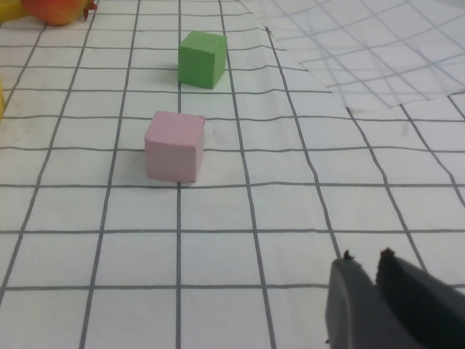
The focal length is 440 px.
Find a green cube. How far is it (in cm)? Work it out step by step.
Pixel: (203, 48)
Opposite edges: (197, 86), (205, 33)
Apparent size = sqrt((205 - 197)^2 + (86 - 33)^2) = 54 px
Actual size: about 4.7 cm
Distance = focal length * actual size / apparent size = 440 * 4.7 / 54 = 38.3 cm
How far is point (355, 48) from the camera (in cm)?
44.4
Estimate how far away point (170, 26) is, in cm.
47.8
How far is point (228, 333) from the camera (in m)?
0.224
